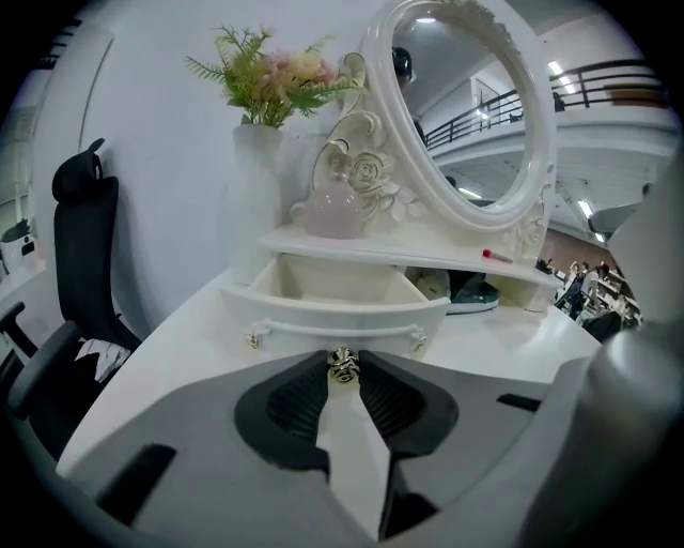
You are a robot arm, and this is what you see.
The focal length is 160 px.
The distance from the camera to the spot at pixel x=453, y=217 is 0.272 metres.
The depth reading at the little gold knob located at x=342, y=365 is 0.103 metres.
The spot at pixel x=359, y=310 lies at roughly 0.107 metres from the camera.
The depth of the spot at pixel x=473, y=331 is 0.201 metres.
